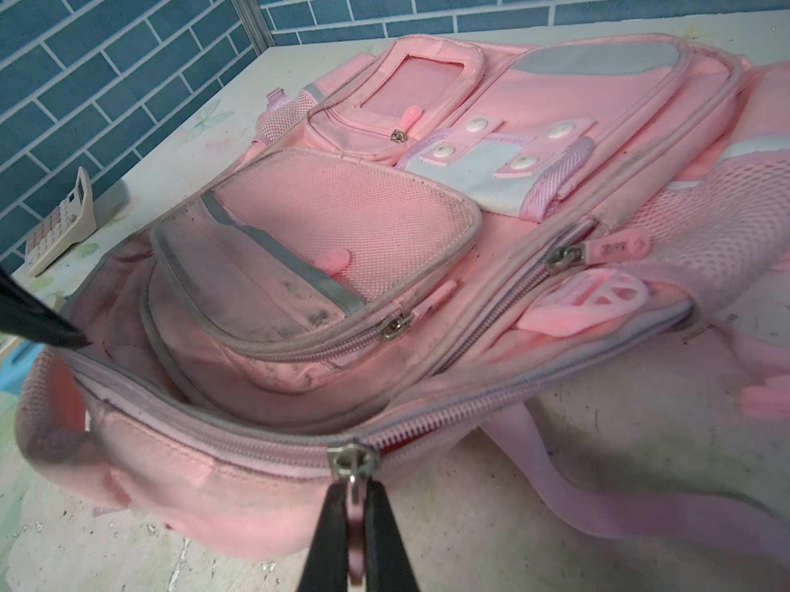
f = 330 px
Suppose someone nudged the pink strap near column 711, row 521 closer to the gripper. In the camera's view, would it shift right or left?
Left.
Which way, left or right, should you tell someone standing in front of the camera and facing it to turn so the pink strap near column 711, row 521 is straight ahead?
Left.
